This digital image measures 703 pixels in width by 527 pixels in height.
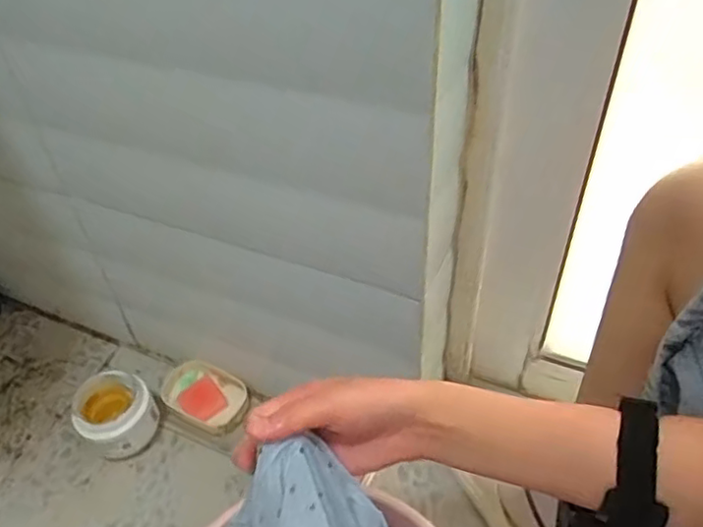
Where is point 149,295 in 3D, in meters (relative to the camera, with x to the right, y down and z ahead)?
(-0.275, 0.043, 0.840)

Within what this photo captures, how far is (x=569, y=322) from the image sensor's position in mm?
773

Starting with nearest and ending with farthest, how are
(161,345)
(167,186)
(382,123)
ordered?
1. (382,123)
2. (167,186)
3. (161,345)

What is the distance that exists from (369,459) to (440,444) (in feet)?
0.161

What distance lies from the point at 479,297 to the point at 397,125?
35.2 cm

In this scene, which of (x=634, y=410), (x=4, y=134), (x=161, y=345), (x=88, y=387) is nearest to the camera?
(x=634, y=410)

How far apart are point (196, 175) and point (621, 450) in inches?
17.55

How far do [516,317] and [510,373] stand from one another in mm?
119

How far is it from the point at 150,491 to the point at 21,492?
0.574 ft

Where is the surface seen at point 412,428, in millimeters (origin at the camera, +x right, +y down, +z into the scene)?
(40, 109, 414)

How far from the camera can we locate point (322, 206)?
0.579m

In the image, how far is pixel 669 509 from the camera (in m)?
0.378

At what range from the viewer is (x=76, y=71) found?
583 mm

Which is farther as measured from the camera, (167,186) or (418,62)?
(167,186)

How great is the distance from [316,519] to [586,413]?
18.8cm

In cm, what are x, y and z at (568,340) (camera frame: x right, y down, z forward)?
(26.9, 9.6, 78.6)

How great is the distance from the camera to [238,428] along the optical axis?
85.2 cm

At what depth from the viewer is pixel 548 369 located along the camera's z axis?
2.675ft

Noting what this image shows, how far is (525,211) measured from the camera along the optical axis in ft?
2.202

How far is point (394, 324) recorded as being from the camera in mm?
651

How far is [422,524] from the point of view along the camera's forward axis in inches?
24.68

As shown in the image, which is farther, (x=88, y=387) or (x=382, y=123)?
(x=88, y=387)
